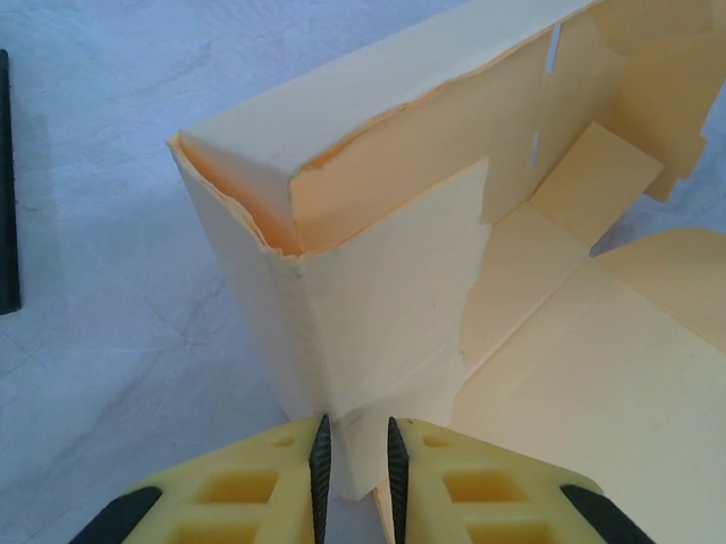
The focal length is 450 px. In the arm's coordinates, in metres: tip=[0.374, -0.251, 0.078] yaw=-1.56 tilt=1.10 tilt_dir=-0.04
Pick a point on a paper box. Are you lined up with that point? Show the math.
Paper box: pixel (383, 325)
Where the gripper would land if lowered vertically: (356, 453)
Offset right in the image ≈ 0.002 m
Offset up in the image ≈ 0.015 m
Image right, in the arm's axes = (cos(yaw), sin(yaw)) = (cos(-1.56), sin(-1.56)) = (0.011, -1.000)
Image up, in the arm's axes = (-sin(yaw), cos(yaw)) = (1.000, 0.011)
Move = offset right * image right + offset up * image up = 0.002 * (0.011, -1.000) + 0.015 * (1.000, 0.011) = (0.015, -0.002) m
Goal = tip + move = (0.374, -0.251) + (0.015, -0.002) = (0.389, -0.253) m
Length of the move = sqrt(0.015^2 + (-0.002)^2) = 0.015 m
Lined up (within 0.02 m)? 0.015 < 0.02, so yes
